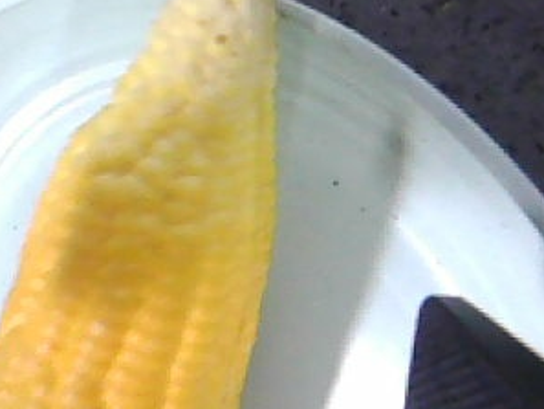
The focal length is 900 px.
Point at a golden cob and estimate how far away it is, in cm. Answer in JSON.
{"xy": [107, 400], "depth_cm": 13.9}
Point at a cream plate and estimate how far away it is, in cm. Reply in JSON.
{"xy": [405, 206], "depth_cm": 15.1}
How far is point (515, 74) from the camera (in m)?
0.14
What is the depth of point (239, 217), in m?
0.13
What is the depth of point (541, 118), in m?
0.14
